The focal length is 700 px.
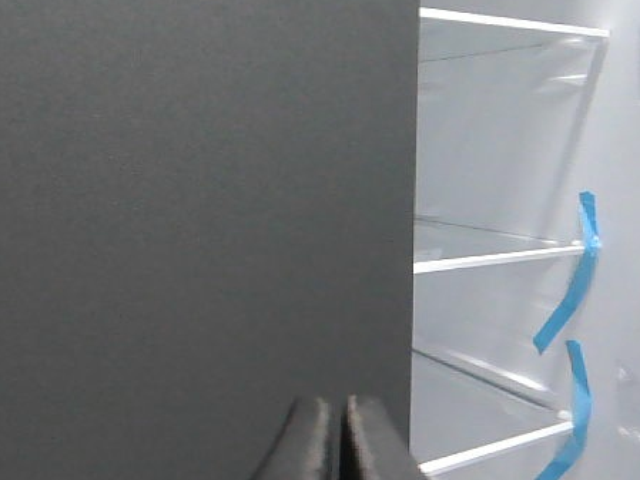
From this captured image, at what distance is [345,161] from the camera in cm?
35.2

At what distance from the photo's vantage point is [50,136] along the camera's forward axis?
288 mm

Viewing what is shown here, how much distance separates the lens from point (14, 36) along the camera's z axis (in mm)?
279

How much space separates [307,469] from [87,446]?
260mm

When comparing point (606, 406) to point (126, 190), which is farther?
point (606, 406)

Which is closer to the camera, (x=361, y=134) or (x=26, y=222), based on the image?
(x=26, y=222)

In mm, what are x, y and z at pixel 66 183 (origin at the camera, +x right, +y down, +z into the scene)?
(-104, -23, 293)

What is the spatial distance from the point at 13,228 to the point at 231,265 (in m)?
0.095

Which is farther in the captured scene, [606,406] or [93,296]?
[606,406]

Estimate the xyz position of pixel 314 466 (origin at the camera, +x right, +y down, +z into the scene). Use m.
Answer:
(-0.001, 0.029, 0.088)

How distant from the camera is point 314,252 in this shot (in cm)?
35.2

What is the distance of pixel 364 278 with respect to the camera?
1.203ft

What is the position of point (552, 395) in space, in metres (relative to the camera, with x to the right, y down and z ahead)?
(0.218, 0.146, 0.655)

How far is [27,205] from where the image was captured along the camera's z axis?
287 mm

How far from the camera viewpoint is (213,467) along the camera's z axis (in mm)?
348

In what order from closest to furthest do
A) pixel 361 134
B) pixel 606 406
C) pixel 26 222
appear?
1. pixel 26 222
2. pixel 361 134
3. pixel 606 406

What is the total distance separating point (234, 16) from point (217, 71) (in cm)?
2.6

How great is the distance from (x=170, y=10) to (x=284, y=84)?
2.35 inches

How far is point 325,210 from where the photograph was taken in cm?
35.0

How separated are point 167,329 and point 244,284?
0.042 metres

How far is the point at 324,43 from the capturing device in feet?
1.105

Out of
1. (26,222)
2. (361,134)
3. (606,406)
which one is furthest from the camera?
(606,406)

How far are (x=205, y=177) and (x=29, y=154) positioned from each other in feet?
0.240
